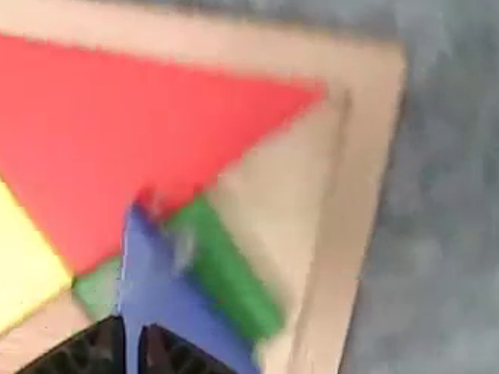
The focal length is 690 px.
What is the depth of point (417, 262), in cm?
16.1
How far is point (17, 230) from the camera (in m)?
0.159
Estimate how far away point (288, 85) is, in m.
0.147
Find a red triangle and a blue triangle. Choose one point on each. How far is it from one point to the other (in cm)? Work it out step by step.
Red triangle: at (85, 131), depth ≈ 15.2 cm
Blue triangle: at (157, 292), depth ≈ 15.4 cm
Gap in the image plane ≈ 3.9 cm
Depth gap = 15.4 − 15.2 = 0.2 cm
Straight-line distance = √(gap in the image plane² + depth gap²) = √(3.9² + 0.2²) = 3.9 cm
